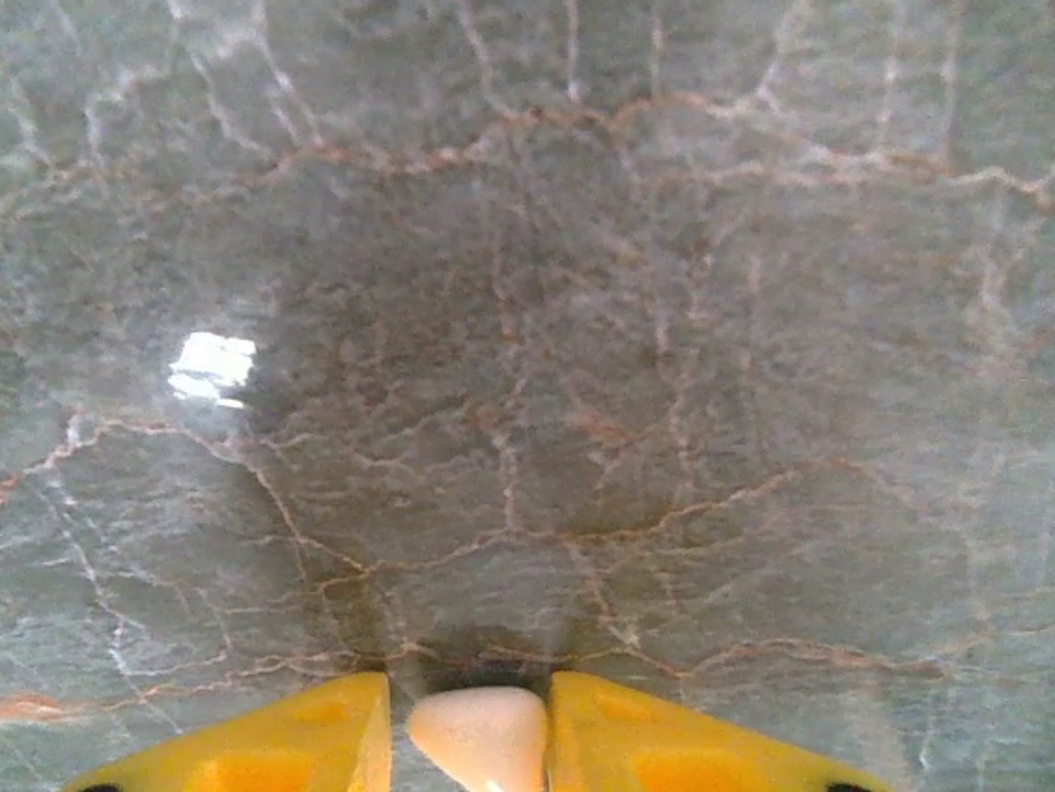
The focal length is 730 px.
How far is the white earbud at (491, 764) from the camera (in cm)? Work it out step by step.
Physical span ~ 1.4 cm
Endpoints: (434, 764), (544, 764)
Span in pixels = 544 - 434 = 110 px
Distance = focal length * physical span / span in pixels = 730 * 1.4 / 110 = 9.3 cm
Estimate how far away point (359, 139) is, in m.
0.056
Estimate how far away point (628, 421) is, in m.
0.069
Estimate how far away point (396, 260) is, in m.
0.061
